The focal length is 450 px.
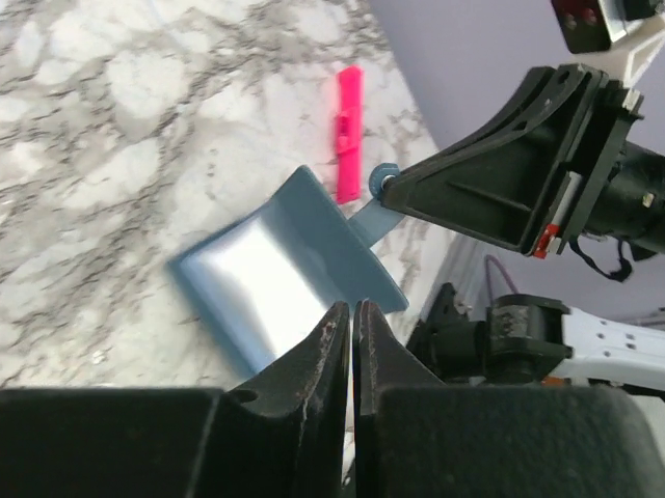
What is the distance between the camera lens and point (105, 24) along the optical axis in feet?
0.995

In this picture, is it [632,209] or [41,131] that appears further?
[41,131]

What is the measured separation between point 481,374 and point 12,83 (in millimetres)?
457

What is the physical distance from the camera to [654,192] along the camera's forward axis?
0.232m

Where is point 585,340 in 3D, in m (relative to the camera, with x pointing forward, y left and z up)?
(0.417, -0.249, -0.090)

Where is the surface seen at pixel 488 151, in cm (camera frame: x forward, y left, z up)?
(23.1, -8.3, 5.1)

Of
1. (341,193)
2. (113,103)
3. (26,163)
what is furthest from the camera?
(341,193)

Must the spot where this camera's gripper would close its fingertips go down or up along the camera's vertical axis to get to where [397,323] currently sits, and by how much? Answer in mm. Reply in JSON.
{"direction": "down", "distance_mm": 60}

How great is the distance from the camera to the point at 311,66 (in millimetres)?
463

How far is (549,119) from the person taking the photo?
0.226 m

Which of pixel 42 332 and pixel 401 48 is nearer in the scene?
pixel 42 332

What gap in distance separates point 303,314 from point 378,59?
15.03 inches

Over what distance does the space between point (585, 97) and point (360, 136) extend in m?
0.271

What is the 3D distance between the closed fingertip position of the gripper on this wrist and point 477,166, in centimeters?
12.7

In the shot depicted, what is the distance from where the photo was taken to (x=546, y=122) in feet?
0.739

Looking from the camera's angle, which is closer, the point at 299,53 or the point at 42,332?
the point at 42,332

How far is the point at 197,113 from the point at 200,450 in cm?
34.3

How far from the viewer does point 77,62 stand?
285 mm

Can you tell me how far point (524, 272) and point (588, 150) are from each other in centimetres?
58.4

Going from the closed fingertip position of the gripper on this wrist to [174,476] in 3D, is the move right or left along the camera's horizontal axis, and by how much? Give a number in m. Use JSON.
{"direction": "left", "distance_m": 0.019}

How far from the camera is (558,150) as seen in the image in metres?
0.221

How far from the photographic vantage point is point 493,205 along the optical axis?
0.784ft

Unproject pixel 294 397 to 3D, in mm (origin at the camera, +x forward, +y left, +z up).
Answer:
(73, 6, -24)

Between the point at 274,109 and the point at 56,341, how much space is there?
0.255 meters

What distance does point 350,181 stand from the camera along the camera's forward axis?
1.452 feet

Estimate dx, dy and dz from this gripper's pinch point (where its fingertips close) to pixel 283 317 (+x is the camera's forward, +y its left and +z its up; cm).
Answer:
(19.2, 4.4, -3.1)

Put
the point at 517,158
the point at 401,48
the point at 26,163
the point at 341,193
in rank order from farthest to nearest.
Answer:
the point at 401,48 → the point at 341,193 → the point at 26,163 → the point at 517,158
